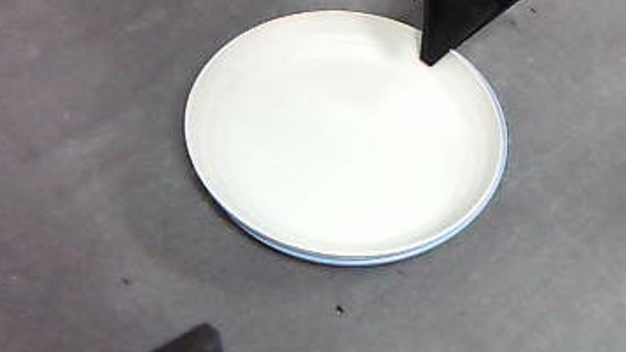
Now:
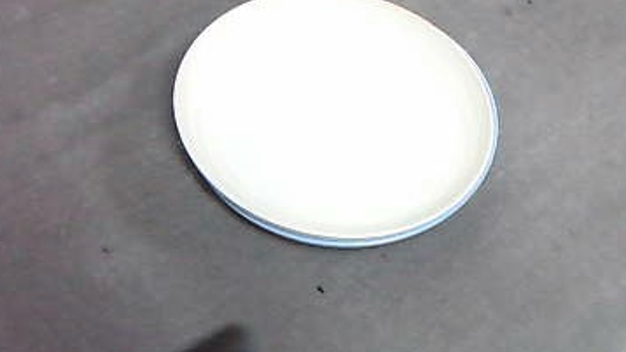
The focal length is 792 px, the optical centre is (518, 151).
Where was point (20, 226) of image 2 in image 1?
[41, 262]
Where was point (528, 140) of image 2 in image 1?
[539, 148]
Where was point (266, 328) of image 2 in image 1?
[288, 350]
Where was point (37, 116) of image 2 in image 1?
[53, 153]
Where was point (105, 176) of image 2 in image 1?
[122, 207]
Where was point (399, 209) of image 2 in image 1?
[413, 224]
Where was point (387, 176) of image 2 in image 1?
[400, 192]
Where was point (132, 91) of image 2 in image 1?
[144, 123]
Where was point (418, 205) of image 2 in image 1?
[432, 219]
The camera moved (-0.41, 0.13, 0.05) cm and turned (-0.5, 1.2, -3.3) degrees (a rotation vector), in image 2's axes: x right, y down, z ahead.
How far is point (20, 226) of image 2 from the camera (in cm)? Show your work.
Same point in image 1: (41, 262)
Lens distortion: small
Without the rotation = (41, 262) rotated by (0.5, -1.2, 3.3) degrees = (13, 228)
Parallax in x = 13 - 20 = -7 px, too small to triangulate
Depth ~ 46.1 cm
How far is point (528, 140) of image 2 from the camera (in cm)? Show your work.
Same point in image 1: (539, 148)
Lens distortion: small
Without the rotation = (539, 148) rotated by (0.5, -1.2, 3.3) degrees = (523, 142)
Parallax in x = 523 - 528 = -5 px, too small to triangulate
Depth ~ 57.3 cm
